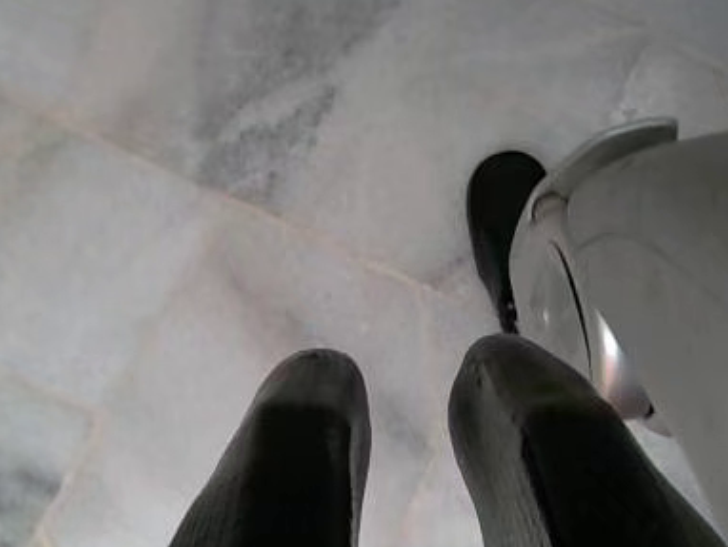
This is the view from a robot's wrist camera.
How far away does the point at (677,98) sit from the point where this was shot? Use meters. The point at (677,98) sits about 0.615 m away.
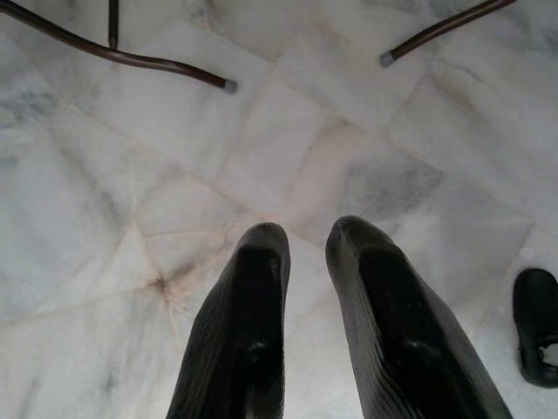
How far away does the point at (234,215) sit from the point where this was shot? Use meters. The point at (234,215) sits about 0.733 m away.
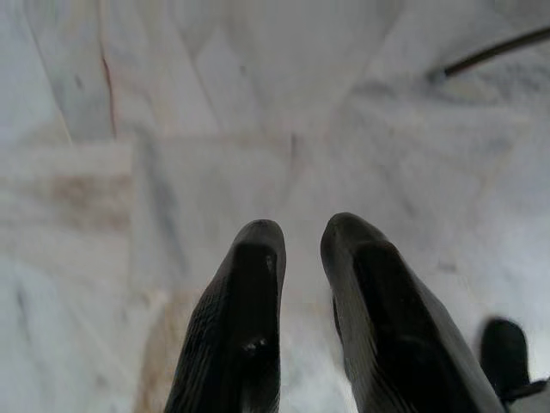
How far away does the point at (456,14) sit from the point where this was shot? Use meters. The point at (456,14) sits about 0.770 m away.
